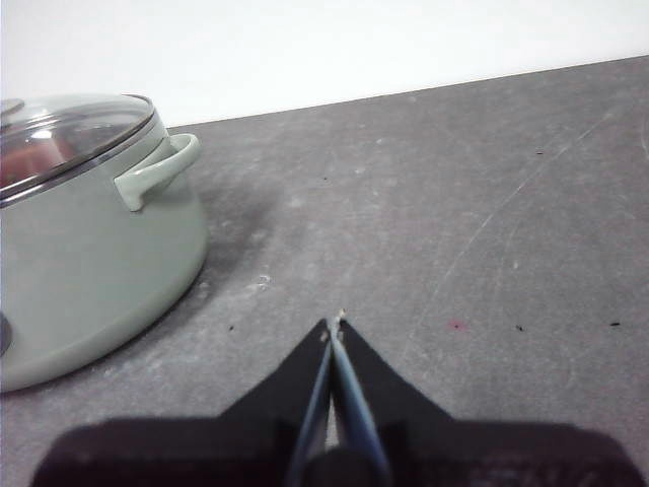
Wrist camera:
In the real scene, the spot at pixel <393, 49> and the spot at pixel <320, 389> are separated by 0.70 m, point to point.
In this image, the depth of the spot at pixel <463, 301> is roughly 0.31 m.
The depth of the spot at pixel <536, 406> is 0.24 m.
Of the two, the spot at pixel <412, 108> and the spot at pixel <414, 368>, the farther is the spot at pixel <412, 108>.
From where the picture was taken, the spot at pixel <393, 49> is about 0.71 m away.
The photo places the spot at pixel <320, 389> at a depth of 0.10 m.
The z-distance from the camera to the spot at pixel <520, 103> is 0.59 m.
